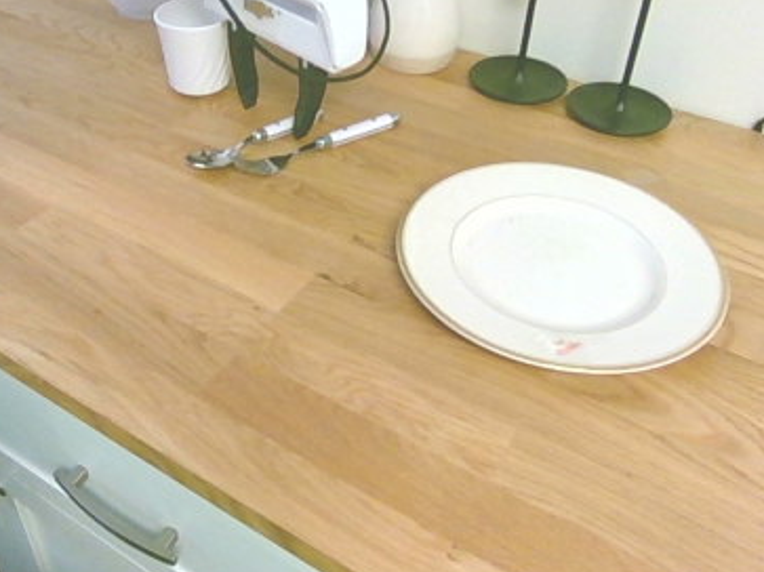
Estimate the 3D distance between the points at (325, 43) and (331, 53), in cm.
1.1
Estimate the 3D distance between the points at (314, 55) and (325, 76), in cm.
4.4
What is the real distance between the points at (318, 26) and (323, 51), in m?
0.022
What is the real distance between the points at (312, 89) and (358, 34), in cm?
7.9
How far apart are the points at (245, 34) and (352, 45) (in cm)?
14.6
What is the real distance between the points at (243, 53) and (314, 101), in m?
0.097
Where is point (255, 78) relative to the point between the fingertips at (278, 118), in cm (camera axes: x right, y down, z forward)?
-2.4, -4.2, 0.8
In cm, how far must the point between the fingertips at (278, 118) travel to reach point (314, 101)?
7.0
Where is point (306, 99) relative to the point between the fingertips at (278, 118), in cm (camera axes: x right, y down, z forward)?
2.7, -0.9, -6.8
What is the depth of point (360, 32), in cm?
71.6
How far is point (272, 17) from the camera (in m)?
0.755
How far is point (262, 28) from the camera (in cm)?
77.4
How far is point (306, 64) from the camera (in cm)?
75.8
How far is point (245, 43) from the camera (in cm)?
82.2
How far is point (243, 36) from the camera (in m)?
0.816
